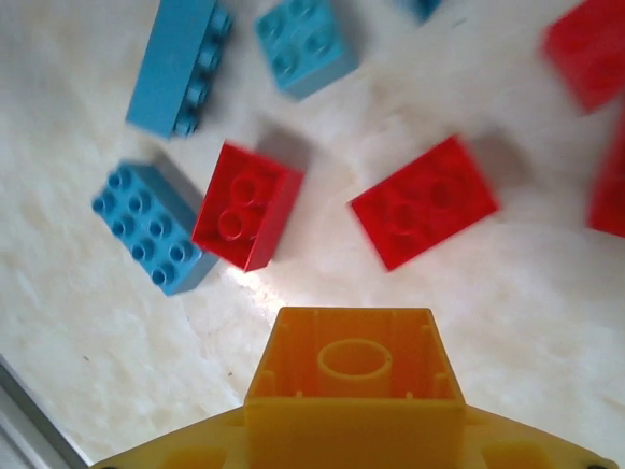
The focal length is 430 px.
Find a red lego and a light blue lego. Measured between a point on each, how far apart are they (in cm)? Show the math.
Red lego: at (246, 204), depth ≈ 18.1 cm
Light blue lego: at (153, 227), depth ≈ 19.9 cm
Difference across the image ≈ 4.9 cm
Depth difference = 19.9 − 18.1 = 1.8 cm
Total distance = √(difference across the image² + depth difference²) = √(4.9² + 1.8²) = 5.2 cm
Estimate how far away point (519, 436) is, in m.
0.072
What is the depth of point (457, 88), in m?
0.169
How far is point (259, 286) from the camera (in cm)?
20.9
